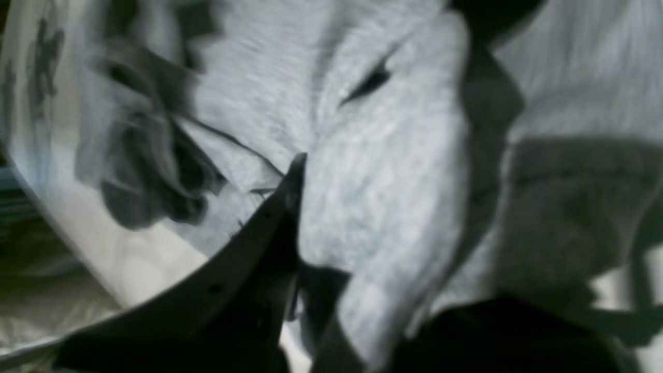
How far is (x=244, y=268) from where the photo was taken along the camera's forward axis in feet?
0.210

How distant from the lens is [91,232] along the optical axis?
1.153 ft

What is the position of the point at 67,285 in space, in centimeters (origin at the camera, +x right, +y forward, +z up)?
(-67.0, 70.9, -24.9)

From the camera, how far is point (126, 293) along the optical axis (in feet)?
1.061

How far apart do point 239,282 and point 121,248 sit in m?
0.341

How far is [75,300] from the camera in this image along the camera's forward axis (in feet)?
2.251

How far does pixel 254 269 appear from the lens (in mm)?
64

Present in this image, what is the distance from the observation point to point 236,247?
0.234 ft

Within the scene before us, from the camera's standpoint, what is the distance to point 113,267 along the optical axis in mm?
333

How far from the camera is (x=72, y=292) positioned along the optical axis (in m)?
0.700

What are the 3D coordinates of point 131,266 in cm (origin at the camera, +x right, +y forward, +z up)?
(-22.1, 31.1, -8.7)

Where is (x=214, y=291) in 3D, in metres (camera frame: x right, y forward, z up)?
(-0.024, 0.058, -0.021)

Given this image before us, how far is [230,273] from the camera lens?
63 millimetres
